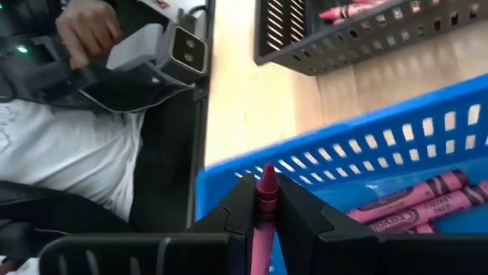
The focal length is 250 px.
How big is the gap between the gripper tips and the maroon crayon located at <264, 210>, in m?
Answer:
0.021 metres
